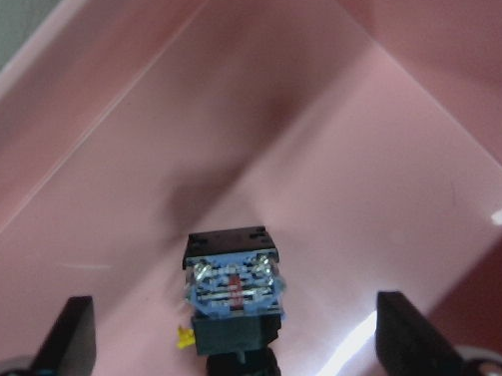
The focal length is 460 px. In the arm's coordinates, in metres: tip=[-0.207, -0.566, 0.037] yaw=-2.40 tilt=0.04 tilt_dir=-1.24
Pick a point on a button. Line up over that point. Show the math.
Button: pixel (233, 291)
Going straight down, the gripper lands at: (230, 298)
Offset right in the picture ≈ 0.001 m
Offset up in the picture ≈ 0.002 m
Picture right, in the arm's axes = (cos(yaw), sin(yaw)) = (cos(-2.40), sin(-2.40)) = (-0.737, -0.675)
Picture up, in the arm's axes = (-sin(yaw), cos(yaw)) = (0.675, -0.737)
Move = offset right × picture right + offset up × picture up = 0.001 × (-0.737, -0.675) + 0.002 × (0.675, -0.737) = (0.001, -0.002) m
Goal = tip + move = (-0.207, -0.566) + (0.001, -0.002) = (-0.206, -0.568) m
Distance to move = √(0.001² + (-0.002)²) = 0.002 m
Lined up already (within 0.02 m)? 0.002 < 0.02, so yes
